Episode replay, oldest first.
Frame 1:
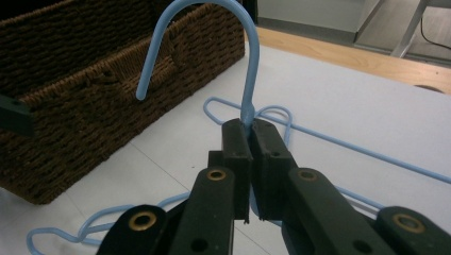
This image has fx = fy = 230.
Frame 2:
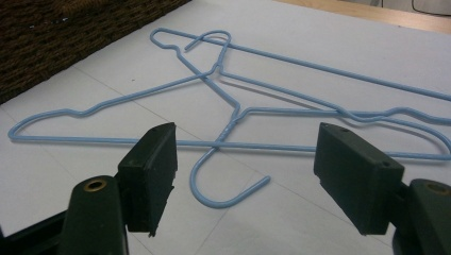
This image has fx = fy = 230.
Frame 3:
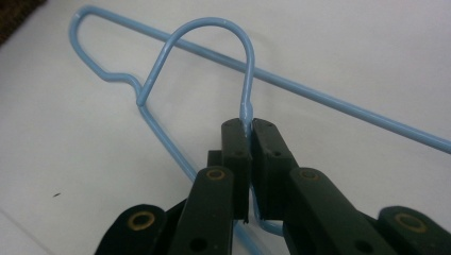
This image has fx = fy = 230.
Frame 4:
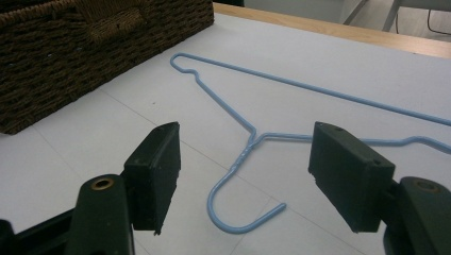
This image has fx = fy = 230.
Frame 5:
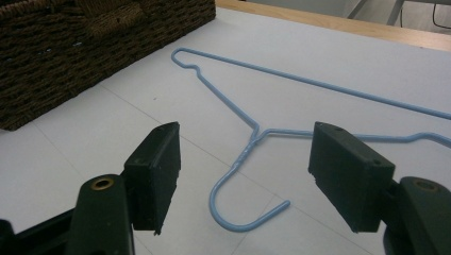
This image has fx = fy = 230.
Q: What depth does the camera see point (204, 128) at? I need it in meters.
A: 0.248 m
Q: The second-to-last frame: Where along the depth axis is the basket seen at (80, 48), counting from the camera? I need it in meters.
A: 0.295 m
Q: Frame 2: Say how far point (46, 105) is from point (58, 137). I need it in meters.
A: 0.063 m
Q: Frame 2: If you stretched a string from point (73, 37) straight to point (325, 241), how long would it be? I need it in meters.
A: 0.356 m
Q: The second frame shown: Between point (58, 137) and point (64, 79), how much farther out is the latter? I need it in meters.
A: 0.065 m
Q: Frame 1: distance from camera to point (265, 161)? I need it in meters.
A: 0.078 m
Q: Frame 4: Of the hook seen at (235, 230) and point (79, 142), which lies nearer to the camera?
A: the hook seen at (235, 230)
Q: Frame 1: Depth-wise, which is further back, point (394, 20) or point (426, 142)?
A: point (394, 20)
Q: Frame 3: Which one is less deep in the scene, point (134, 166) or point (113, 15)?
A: point (134, 166)
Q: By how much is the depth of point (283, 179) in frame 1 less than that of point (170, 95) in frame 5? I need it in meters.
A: 0.217 m
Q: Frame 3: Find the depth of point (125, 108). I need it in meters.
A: 0.138 m
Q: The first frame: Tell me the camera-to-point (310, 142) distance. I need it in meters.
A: 0.275 m
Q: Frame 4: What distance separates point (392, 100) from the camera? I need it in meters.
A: 0.258 m
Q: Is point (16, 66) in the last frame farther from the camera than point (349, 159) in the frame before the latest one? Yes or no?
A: yes
